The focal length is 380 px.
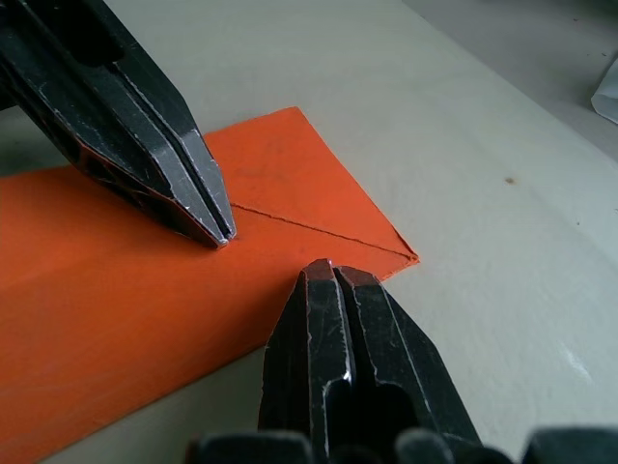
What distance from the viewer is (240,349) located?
0.302 ft

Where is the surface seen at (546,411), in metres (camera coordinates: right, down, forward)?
(0.058, 0.044, 0.091)

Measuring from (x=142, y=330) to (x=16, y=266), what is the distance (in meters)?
0.04

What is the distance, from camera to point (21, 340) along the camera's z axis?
0.278 ft

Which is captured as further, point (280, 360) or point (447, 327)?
point (447, 327)

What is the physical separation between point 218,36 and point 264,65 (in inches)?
1.17

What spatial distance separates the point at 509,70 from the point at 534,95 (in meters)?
0.02

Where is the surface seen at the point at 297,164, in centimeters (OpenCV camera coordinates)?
(-0.4, -2.2, 13.1)

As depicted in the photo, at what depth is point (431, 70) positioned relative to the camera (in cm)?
18.5

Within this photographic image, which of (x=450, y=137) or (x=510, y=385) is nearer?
(x=510, y=385)

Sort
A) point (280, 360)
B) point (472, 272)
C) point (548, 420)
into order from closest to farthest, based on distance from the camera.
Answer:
point (280, 360)
point (548, 420)
point (472, 272)

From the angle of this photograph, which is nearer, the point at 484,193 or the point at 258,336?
the point at 258,336

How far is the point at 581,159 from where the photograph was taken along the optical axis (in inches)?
6.28

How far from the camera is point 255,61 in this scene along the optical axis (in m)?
0.17

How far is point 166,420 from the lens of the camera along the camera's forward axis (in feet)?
0.26

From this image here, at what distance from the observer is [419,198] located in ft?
0.43

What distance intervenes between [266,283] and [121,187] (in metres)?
0.05

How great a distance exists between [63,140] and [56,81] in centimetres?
1.4

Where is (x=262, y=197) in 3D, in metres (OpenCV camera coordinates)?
(-0.015, -0.010, 0.120)

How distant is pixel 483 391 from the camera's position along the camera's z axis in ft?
0.30

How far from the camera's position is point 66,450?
0.07 metres

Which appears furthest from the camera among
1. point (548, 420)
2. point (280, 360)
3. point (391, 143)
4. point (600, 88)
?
point (600, 88)

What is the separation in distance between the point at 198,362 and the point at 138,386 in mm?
13
